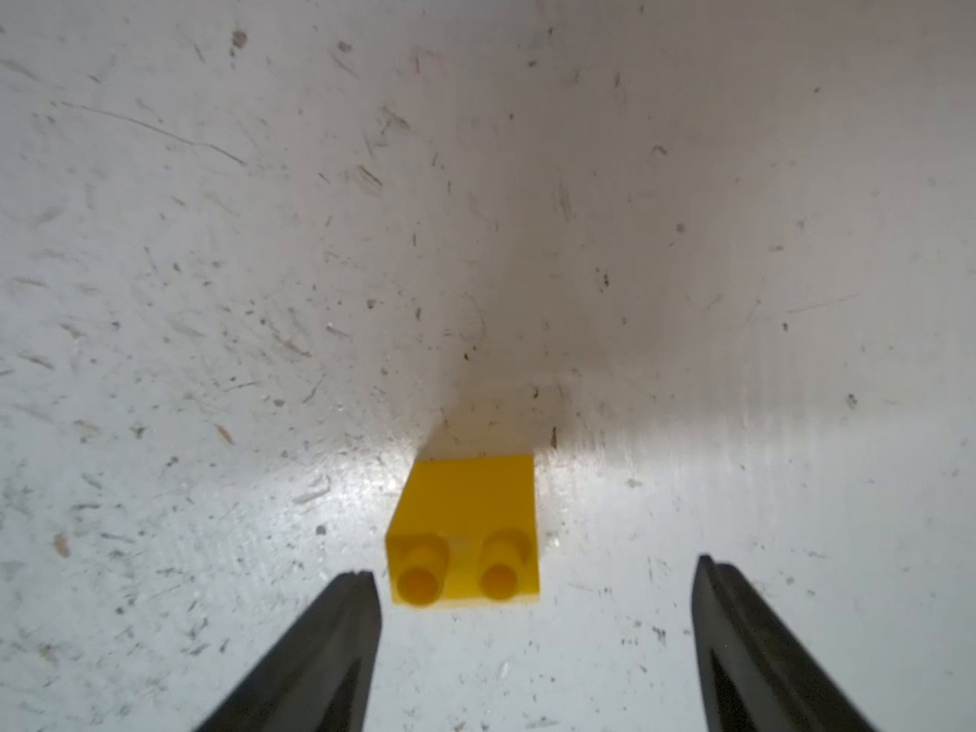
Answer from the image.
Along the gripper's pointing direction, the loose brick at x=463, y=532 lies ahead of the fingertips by 1.5 cm.
